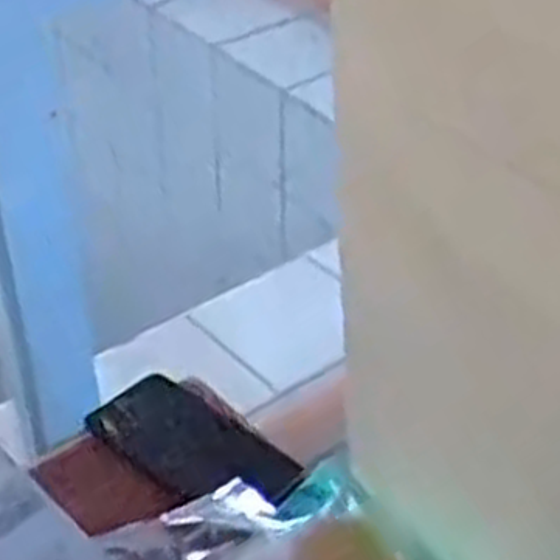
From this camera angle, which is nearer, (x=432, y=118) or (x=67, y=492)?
(x=432, y=118)

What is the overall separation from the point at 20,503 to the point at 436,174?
1.017 ft

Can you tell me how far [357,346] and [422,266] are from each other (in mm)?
99

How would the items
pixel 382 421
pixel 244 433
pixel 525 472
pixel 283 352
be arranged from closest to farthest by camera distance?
pixel 525 472, pixel 382 421, pixel 244 433, pixel 283 352

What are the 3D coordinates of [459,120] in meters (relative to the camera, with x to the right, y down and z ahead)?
(0.085, -0.075, 0.550)

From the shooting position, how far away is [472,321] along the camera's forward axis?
61.2 cm

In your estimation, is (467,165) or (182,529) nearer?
(467,165)

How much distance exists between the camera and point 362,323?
0.696 metres

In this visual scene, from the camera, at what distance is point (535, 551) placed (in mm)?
651

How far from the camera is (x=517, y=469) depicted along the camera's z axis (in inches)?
24.89

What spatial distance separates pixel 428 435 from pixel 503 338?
0.378ft

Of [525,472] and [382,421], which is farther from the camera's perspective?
[382,421]

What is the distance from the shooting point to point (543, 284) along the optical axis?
55.3cm

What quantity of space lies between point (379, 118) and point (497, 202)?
8.5cm

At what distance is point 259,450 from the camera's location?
2.882ft

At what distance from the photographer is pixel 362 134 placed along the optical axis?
62.1 centimetres

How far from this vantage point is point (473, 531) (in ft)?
2.282

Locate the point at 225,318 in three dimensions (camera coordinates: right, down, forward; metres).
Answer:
(-0.067, 0.048, 1.435)

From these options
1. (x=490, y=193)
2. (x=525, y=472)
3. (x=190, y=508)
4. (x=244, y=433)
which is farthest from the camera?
(x=244, y=433)

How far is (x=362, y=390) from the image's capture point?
28.53 inches

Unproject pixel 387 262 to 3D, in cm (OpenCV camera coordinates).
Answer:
(6.0, -0.9, 65.1)

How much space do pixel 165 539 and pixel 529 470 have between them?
0.299 m

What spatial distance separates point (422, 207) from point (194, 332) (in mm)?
871
